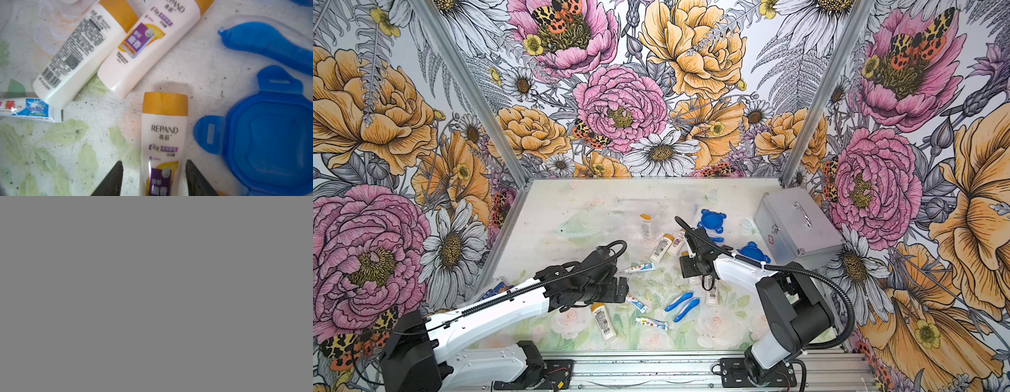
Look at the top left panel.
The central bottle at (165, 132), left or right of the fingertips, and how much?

My estimate is 0.9 cm right.

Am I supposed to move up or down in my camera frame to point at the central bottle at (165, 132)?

Head up to aim at the central bottle at (165, 132).

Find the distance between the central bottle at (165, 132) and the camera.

It's 9.6 cm away.

